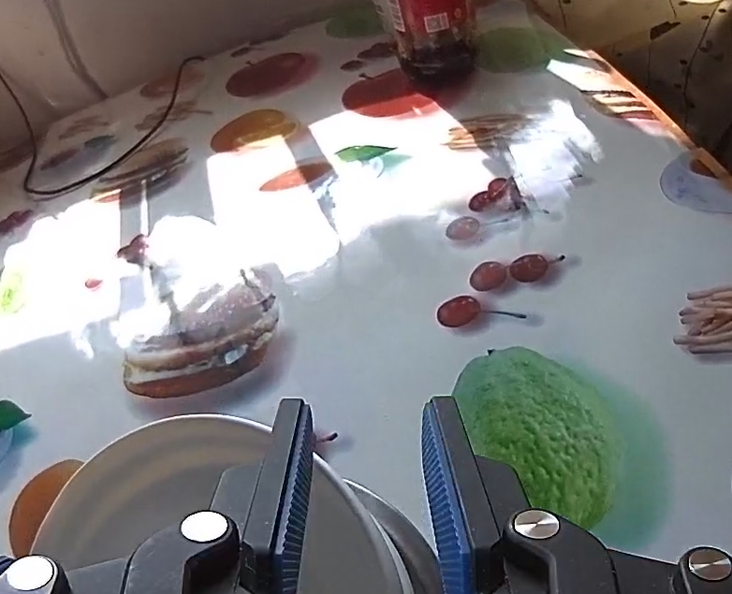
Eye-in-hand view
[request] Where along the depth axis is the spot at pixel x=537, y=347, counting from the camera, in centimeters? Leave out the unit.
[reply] 24.3
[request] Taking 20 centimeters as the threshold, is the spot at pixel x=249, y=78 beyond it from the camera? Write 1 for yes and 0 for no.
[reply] 1
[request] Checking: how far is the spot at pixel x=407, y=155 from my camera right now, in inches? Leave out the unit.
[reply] 14.3
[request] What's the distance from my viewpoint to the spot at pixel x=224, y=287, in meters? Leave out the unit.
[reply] 0.321
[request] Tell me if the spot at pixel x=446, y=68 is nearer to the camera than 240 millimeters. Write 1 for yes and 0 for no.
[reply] 0
